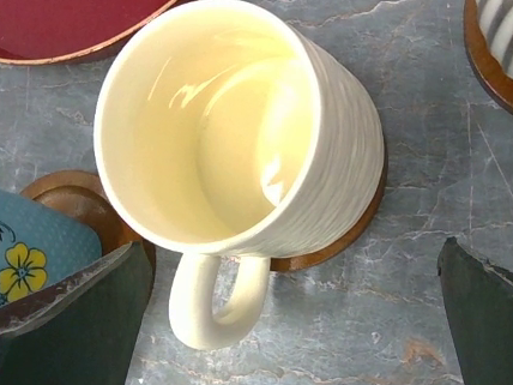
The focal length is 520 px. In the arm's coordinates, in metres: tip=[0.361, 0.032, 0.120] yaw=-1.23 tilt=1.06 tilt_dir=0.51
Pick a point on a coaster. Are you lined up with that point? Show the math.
Coaster: at (66, 191)
Where the gripper would land if it went straight down: (360, 261)
Offset right in the image ≈ -0.171 m
Offset up in the image ≈ 0.041 m
Image right, in the arm's axes = (cos(yaw), sin(yaw)) = (cos(-1.23), sin(-1.23)) = (0.334, -0.942)
Image up, in the arm's axes = (-sin(yaw), cos(yaw)) = (0.942, 0.334)
Move = offset right × image right + offset up × image up = -0.171 × (0.334, -0.942) + 0.041 × (0.942, 0.334) = (-0.018, 0.175) m
New position = tip + move = (0.361, 0.032) + (-0.018, 0.175) = (0.343, 0.207) m
Distance to move = √((-0.018)² + 0.175²) = 0.176 m
Lined up (within 0.02 m)? 0.176 ≥ 0.02, so no
